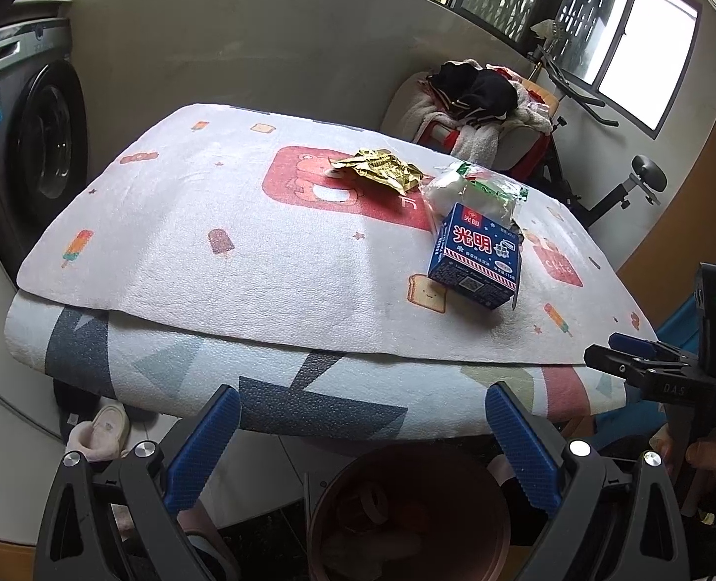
What depth would a depth sensor at the camera report for point [560, 76] in centimetres? Answer: 98 centimetres.
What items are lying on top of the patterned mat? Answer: A crumpled gold wrapper, a clear plastic package and a blue box
camera distance: point [353, 307] less than point [240, 324]? Yes or no? Answer: No.
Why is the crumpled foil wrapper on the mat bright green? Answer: The crumpled foil wrapper is actually gold, not green.
Please report the distance between the lens and point [564, 184]. Answer in centimetres. Answer: 108 centimetres.
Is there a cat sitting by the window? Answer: No, there is no cat by the window.
Could you check which is nearer to the camera, the plain pale plaster wall near [264, 44] or point [221, 150]? Answer: Point [221, 150].
